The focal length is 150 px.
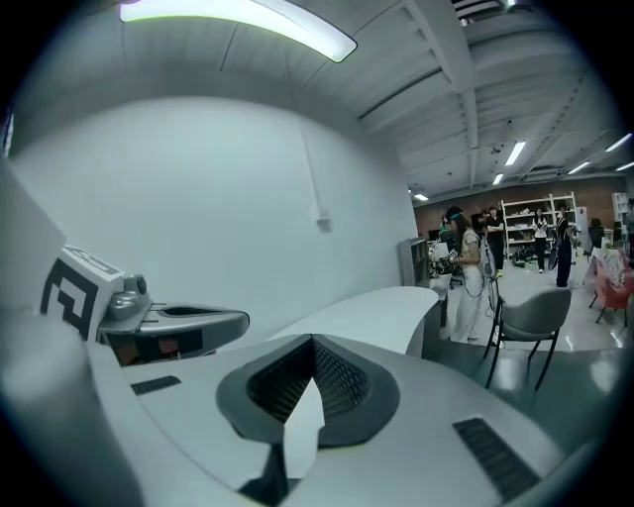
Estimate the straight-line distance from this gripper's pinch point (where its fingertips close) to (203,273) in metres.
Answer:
0.639

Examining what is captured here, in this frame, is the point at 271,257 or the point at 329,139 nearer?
the point at 271,257

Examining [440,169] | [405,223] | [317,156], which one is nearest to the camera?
[317,156]

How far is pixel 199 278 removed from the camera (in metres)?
0.543

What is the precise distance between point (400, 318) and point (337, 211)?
767mm

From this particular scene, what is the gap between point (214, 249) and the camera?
585 millimetres

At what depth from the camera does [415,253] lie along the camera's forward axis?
1546 mm

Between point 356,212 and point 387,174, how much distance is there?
0.976m

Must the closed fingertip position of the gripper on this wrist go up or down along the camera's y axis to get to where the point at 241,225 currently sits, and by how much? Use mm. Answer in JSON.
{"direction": "up", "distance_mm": 216}

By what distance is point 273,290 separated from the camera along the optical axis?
0.732 metres

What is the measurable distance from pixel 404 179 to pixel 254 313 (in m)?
2.562

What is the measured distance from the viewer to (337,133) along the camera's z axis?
1.093 m

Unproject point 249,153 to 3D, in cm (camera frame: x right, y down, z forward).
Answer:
(-34.4, -56.9, 67.2)

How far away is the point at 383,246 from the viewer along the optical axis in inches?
53.70

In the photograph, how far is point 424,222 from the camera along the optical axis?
459.9 cm

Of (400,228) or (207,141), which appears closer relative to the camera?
(207,141)

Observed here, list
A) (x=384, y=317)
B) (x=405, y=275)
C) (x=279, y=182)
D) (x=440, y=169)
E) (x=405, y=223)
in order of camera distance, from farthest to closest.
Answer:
(x=440, y=169)
(x=405, y=223)
(x=405, y=275)
(x=279, y=182)
(x=384, y=317)

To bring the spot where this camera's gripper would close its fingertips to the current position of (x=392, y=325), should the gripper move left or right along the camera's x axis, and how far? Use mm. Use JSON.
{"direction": "right", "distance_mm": 347}

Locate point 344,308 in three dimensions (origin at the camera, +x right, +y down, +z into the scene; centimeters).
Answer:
(18.0, 28.5, 85.3)

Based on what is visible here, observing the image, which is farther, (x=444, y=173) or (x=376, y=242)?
(x=444, y=173)

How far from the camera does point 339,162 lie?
42.11 inches

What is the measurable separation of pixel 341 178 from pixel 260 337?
118.1 cm

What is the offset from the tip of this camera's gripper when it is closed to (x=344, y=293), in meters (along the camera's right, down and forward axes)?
(0.219, 0.179, 0.909)

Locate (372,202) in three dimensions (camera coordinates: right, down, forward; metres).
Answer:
(0.556, -0.539, 1.303)

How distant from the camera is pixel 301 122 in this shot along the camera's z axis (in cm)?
87.6

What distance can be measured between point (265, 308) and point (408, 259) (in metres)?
1.467

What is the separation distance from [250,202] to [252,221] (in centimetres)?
9.6
